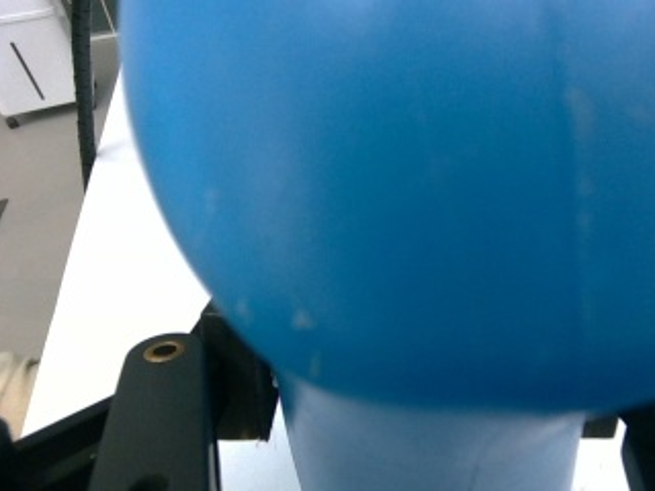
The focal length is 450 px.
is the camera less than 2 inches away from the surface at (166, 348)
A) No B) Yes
A)

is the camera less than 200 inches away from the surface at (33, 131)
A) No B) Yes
B)

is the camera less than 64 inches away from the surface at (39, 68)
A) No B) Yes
A)

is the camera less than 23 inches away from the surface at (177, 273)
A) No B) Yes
B)

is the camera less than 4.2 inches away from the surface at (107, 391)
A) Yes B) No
B)

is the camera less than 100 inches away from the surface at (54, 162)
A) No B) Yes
B)

